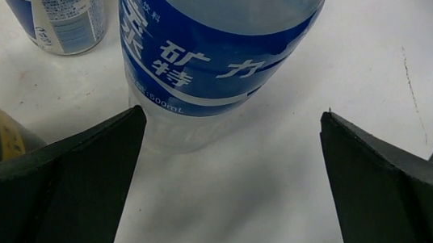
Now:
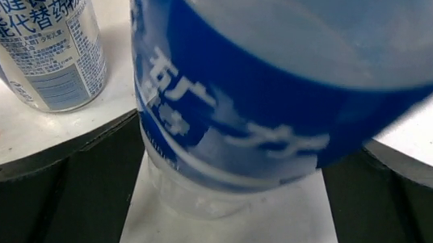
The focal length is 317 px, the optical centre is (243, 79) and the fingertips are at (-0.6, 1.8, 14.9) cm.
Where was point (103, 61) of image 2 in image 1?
[104, 12]
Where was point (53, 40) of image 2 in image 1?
out of view
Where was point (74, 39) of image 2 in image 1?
out of view
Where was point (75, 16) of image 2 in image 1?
out of view
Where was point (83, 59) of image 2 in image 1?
[93, 7]
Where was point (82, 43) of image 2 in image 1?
out of view
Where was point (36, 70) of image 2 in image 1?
[60, 16]
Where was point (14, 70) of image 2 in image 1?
[42, 16]
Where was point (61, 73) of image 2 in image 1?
[77, 18]
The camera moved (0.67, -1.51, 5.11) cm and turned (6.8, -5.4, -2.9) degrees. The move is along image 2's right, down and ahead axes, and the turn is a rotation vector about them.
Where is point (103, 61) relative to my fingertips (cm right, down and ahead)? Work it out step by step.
Match in image 1: (104, 12)
Lens distortion: small
Corrected for the turn = (104, 12) rotated by (-6.8, 5.4, 2.9) degrees = (143, 46)
Shift in x = 143 - 103 = 40 px
Pixels from centre = 143 - 243 = -100 px
Depth = (focal length · move right - pixels from centre · move ahead) / shift = (317 · 0.67 - (-100) · 5.11) / 40 = (212.39 - (-511)) / 40 = 723.39 / 40 = 18.1 cm
Right of the camera = (x - centre x) · depth / focal length = (103 - 243) · 18.1 / 317 = -8.0 cm
Down from the camera = (y - centre y) · depth / focal length = (61 - 79) · 18.1 / 317 = -1.0 cm
From the fingertips = (right, down, depth) - fingertips = (-8.0, -1.0, 18.1) - (-0.6, 1.8, 14.9) = (-7.4, -2.8, 3.2) cm
Would closing now pinch that exact spot? no
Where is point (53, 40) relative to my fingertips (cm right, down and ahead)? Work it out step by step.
Match in image 1: out of view, so can't triangulate
Depth ≈ 13.1 cm
Right of the camera = (x - centre x) · depth / focal length = (53 - 243) · 13.1 / 317 = -7.9 cm
Down from the camera = (y - centre y) · depth / focal length = (40 - 79) · 13.1 / 317 = -1.6 cm
From the fingertips = (right, down, depth) - fingertips = (-7.9, -1.6, 13.1) - (-0.6, 1.8, 14.9) = (-7.3, -3.4, -1.8) cm
Would closing now pinch that exact spot? no
